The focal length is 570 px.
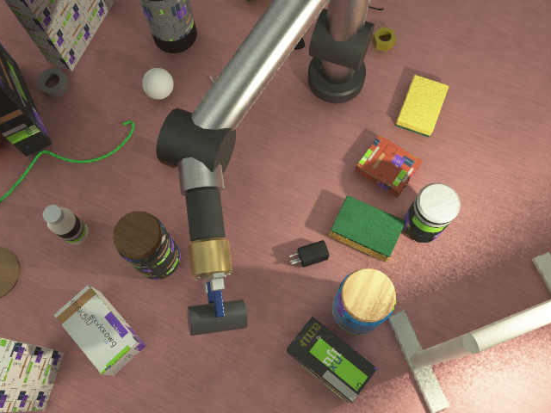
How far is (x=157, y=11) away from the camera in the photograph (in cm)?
99.7

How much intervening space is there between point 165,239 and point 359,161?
0.387m

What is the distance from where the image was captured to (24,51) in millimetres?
1128

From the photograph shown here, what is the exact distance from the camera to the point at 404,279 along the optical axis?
0.961 m

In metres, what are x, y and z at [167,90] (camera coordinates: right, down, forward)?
(-0.201, -0.216, 1.049)

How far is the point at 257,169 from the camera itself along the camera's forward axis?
103.2 centimetres

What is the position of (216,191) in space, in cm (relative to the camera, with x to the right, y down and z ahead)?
(-8.2, -2.1, 78.9)

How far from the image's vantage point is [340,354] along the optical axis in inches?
33.45

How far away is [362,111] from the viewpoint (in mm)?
1065

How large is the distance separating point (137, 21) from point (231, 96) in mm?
490

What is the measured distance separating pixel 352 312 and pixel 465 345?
0.192 m

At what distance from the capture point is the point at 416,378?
0.899 m

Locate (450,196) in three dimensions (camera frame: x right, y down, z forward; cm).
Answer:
(26.8, -1.5, 87.7)

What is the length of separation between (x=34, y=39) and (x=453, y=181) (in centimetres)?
80.6

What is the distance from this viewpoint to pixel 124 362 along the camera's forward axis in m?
0.908

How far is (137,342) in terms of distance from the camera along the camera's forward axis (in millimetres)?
880
